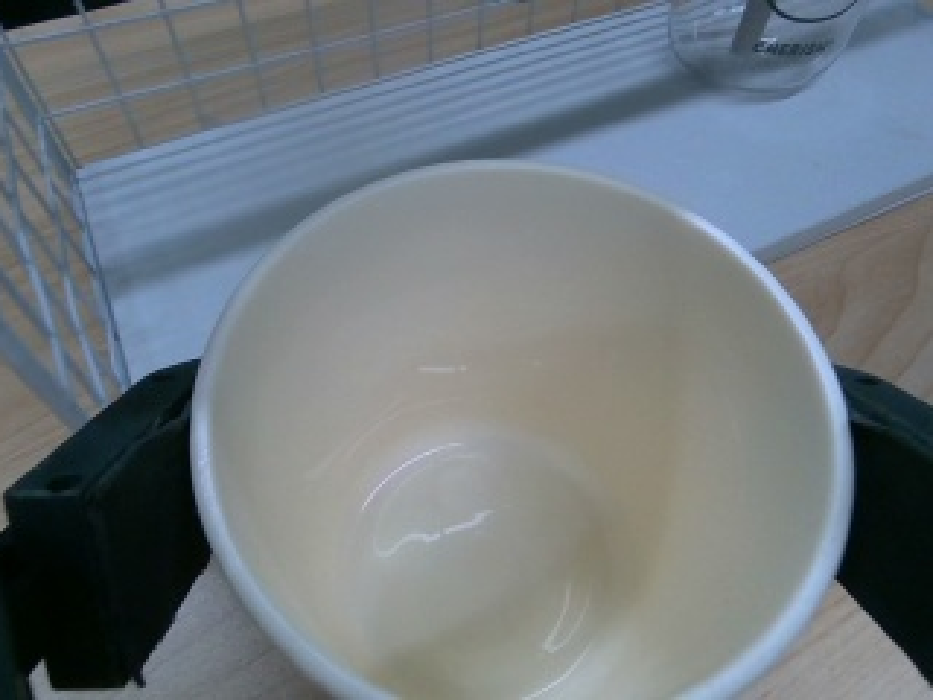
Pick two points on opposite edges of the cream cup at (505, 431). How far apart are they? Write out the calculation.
Real size ~ 7.7 cm
Endpoints: (193, 431), (846, 431)
Size in the image = 846 - 193 = 653 px
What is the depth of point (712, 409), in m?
0.094
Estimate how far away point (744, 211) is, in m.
0.224
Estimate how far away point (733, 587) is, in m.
0.077
